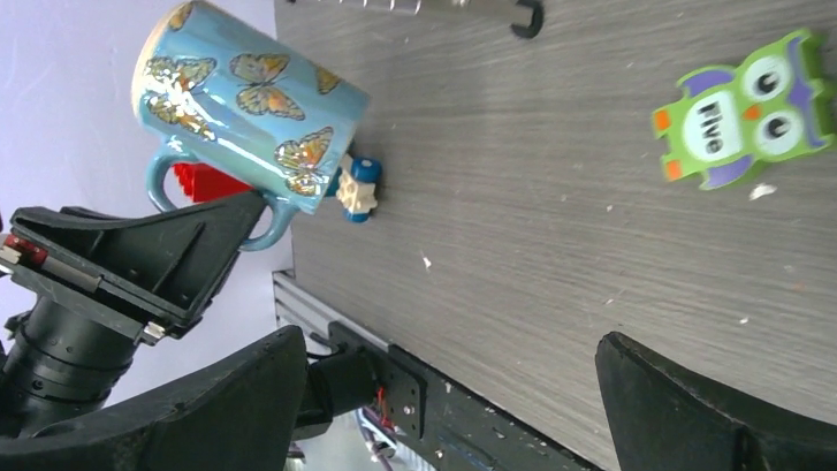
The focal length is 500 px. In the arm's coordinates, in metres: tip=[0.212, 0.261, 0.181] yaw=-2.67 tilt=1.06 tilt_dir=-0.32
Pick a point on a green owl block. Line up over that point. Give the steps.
Green owl block: at (748, 120)
Spot straight below the gripper: (715, 275)
Offset right in the image ≈ 0.017 m
Offset up in the image ≈ 0.073 m
Image right, in the arm's axes = (cos(yaw), sin(yaw)) = (cos(-2.67), sin(-2.67)) = (-0.891, -0.454)
Image up, in the arm's axes = (-sin(yaw), cos(yaw)) = (0.454, -0.891)
Move = offset right × image right + offset up × image up = 0.017 × (-0.891, -0.454) + 0.073 × (0.454, -0.891) = (0.018, -0.073) m
Goal = tip + move = (0.212, 0.261) + (0.018, -0.073) = (0.230, 0.188) m
Distance to move = √(0.018² + (-0.073)²) = 0.075 m
Lined up already (within 0.02 m)? 0.075 ≥ 0.02, so no
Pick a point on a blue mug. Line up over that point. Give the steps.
Blue mug: at (253, 114)
Spot straight below the gripper: (715, 275)
Offset right in the image ≈ -0.183 m
Offset up in the image ≈ 0.083 m
Image right, in the arm's axes = (cos(yaw), sin(yaw)) = (cos(-2.67), sin(-2.67)) = (-0.891, -0.454)
Image up, in the arm's axes = (-sin(yaw), cos(yaw)) = (0.454, -0.891)
Move = offset right × image right + offset up × image up = -0.183 × (-0.891, -0.454) + 0.083 × (0.454, -0.891) = (0.201, 0.009) m
Goal = tip + move = (0.212, 0.261) + (0.201, 0.009) = (0.413, 0.270) m
Distance to move = √(0.201² + 0.009²) = 0.201 m
Lined up already (within 0.02 m)? 0.201 ≥ 0.02, so no
